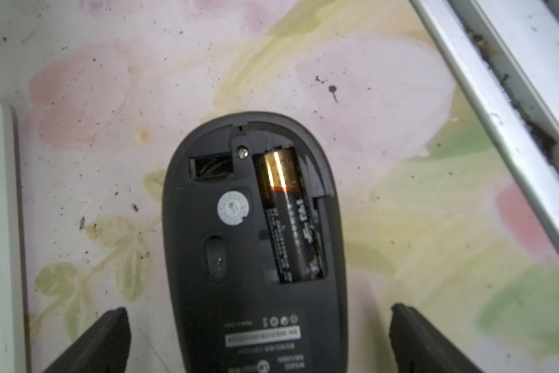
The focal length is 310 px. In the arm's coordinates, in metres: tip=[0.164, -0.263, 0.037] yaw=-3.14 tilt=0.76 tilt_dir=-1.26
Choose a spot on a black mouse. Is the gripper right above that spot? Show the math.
Black mouse: pixel (248, 264)
Where the gripper would land: (260, 326)
Error right in the image ~ -0.003 m
Error up in the image ~ 0.017 m
Image right, in the arm's axes = (cos(yaw), sin(yaw)) = (cos(-3.14), sin(-3.14)) = (-1.000, -0.002)
Image up, in the arm's axes = (-sin(yaw), cos(yaw)) = (0.002, -1.000)
Move = error right * image right + error up * image up = -0.003 * (-1.000, -0.002) + 0.017 * (0.002, -1.000) = (0.003, -0.017) m
Goal = tip + move = (0.164, -0.263) + (0.003, -0.017) = (0.167, -0.280) m
Distance to move = sqrt(0.003**2 + (-0.017)**2) = 0.017 m
Lined up (within 0.02 m)? 0.017 < 0.02, so yes
